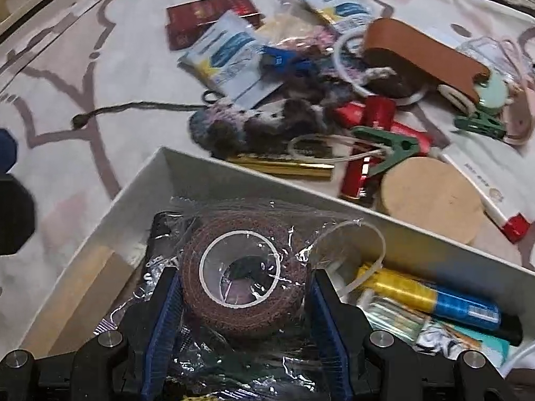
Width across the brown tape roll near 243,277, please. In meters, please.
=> 0.041
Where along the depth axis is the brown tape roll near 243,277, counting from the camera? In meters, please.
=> 0.107
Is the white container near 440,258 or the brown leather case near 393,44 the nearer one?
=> white container
